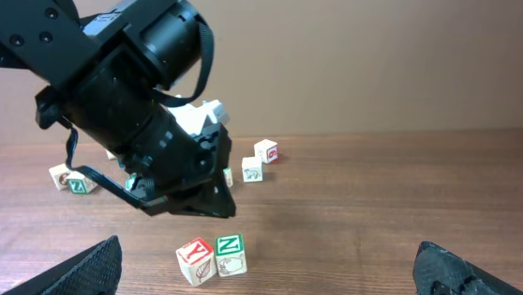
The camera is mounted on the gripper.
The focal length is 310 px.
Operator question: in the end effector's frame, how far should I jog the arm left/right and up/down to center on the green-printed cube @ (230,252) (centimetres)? You'd move 4.1cm to the left and 16.4cm down.
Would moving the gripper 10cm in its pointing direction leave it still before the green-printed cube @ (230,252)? Yes
